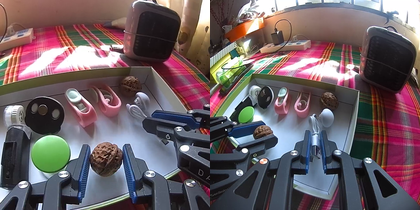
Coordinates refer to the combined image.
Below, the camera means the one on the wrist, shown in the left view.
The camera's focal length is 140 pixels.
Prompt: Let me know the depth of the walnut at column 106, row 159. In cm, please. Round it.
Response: The depth is 11cm.

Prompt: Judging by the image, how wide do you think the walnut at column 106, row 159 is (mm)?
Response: 27mm

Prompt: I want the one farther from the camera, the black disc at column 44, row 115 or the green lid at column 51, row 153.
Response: The black disc sits farther back.

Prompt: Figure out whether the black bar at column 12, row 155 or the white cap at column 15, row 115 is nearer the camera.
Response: The black bar, by the look of it.

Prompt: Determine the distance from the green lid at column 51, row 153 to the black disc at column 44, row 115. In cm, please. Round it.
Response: It comes to 5cm.

